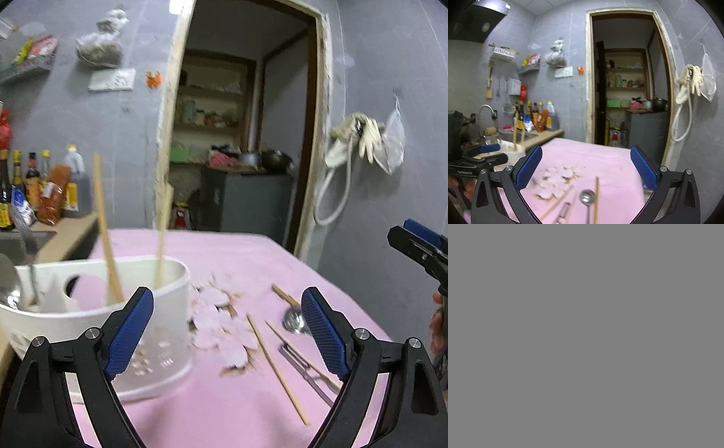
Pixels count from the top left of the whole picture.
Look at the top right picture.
> What depth would a depth sensor at the camera report for the point at <634, 53>, in meters? A rough figure will do.
1.74 metres
> Say which is more distant from the camera: the point at <512, 157> or the point at <564, 73>.
the point at <564, 73>
> Camera-to-point at <564, 115> range, in meters? A rough figure will do.
0.92 metres
> Quick one: depth of the ladle at <587, 197>, in meters? A rough figure will do.
0.21 metres
> From the point at <564, 73>, how far is the ladle at <587, 197>, in meters? A rough figure will do.
0.89 metres
> Quick one: depth of the point at <655, 92>, in meters? A rough figure will do.
1.47 metres
